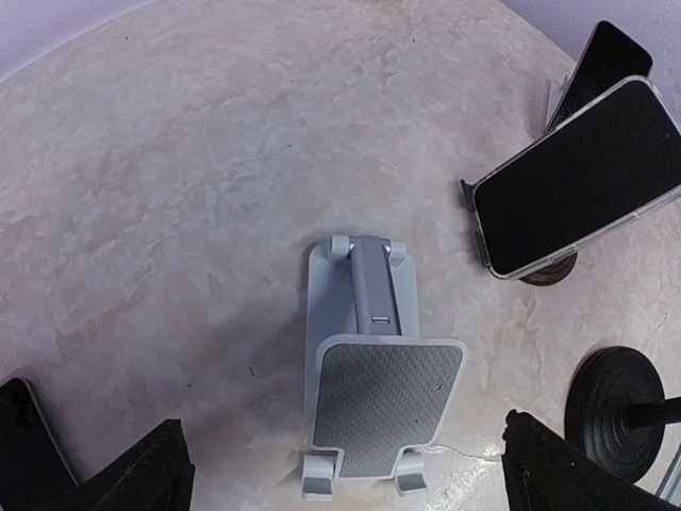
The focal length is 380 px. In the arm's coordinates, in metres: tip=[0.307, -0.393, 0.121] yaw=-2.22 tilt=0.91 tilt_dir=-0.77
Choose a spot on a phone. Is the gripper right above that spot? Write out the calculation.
Phone: pixel (587, 178)
Spot straight below the gripper: (322, 435)
Error right in the image ≈ 0.144 m
Error up in the image ≈ 0.120 m
Image right, in the arm's axes = (cos(yaw), sin(yaw)) = (cos(-2.22), sin(-2.22)) = (-0.605, -0.797)
Image up, in the arm's axes = (-sin(yaw), cos(yaw)) = (0.797, -0.605)
Move = error right × image right + error up × image up = 0.144 × (-0.605, -0.797) + 0.120 × (0.797, -0.605) = (0.009, -0.187) m
New position = tip + move = (0.307, -0.393) + (0.009, -0.187) = (0.316, -0.580) m
Length of the move = √(0.009² + (-0.187)²) = 0.187 m
Lined up (within 0.02 m)? 0.187 ≥ 0.02, so no
